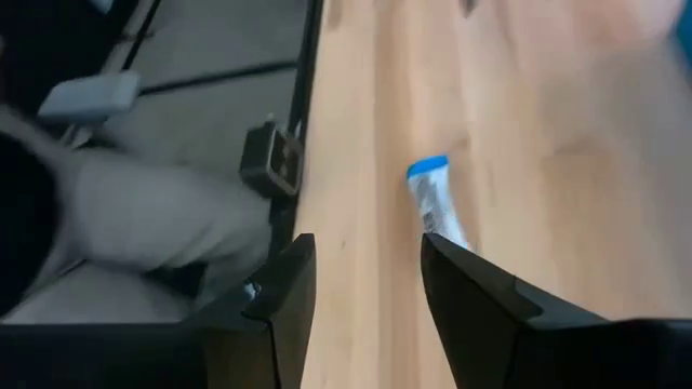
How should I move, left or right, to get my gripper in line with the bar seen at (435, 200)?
right

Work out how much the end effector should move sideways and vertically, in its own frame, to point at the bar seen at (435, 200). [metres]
0.051 right, 0.034 down

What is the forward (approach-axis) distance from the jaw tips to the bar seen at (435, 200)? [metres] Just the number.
0.130

